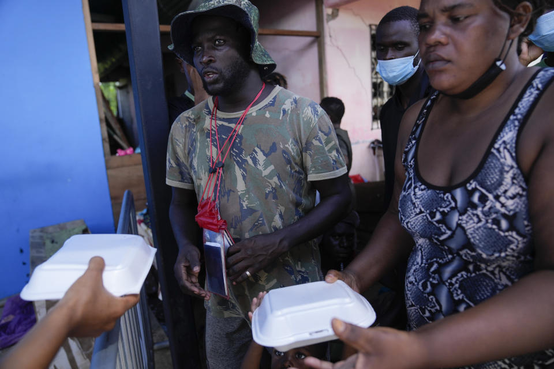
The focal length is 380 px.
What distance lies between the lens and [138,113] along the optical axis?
2227 mm

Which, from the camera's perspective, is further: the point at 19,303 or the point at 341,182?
the point at 19,303

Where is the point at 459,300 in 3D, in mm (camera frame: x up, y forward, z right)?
(-335, 1083, 524)

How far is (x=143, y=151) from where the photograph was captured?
88.8 inches

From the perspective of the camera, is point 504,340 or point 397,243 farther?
point 397,243

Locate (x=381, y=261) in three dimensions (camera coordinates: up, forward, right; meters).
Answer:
(-0.29, 1.43, 0.40)

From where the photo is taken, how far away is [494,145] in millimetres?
981

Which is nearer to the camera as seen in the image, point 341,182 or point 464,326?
point 464,326

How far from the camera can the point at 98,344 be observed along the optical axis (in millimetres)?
1188

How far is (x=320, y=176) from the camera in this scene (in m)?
1.72

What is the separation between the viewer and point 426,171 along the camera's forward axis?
3.85 feet

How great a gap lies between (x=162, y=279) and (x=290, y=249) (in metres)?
0.98

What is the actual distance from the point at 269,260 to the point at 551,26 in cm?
202

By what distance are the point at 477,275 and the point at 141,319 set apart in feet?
6.45

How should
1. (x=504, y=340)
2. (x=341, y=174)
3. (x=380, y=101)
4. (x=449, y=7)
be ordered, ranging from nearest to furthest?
(x=504, y=340)
(x=449, y=7)
(x=341, y=174)
(x=380, y=101)

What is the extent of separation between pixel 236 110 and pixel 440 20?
39.4 inches

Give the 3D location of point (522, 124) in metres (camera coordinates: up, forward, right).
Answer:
(0.15, 0.94, 0.62)

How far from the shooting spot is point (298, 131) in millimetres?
1731

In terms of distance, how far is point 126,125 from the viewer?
1087 centimetres

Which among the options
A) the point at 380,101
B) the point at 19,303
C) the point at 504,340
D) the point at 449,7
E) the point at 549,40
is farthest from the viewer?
the point at 380,101

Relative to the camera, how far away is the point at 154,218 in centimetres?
229

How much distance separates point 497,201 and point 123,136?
4902mm

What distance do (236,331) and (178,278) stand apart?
0.41 m
